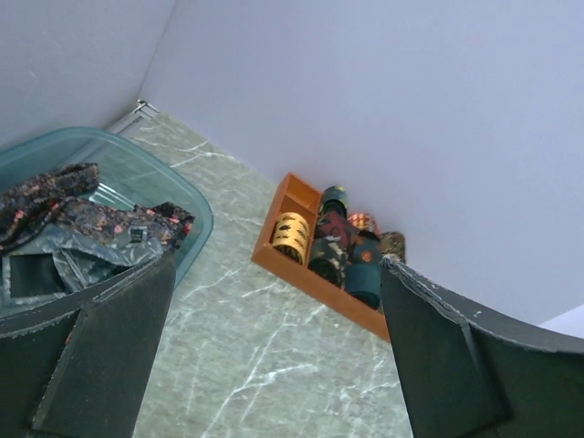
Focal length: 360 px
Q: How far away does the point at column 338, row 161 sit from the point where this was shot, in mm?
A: Looks like 795 mm.
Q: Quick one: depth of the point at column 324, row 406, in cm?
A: About 53.8 cm from the camera.
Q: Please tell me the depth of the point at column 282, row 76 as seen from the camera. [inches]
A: It's 27.8 in away.
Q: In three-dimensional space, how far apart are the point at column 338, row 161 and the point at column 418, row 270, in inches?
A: Somewhere around 15.0 in.
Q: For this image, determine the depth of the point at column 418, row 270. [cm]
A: Its depth is about 94.3 cm.
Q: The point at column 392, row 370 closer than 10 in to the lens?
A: no
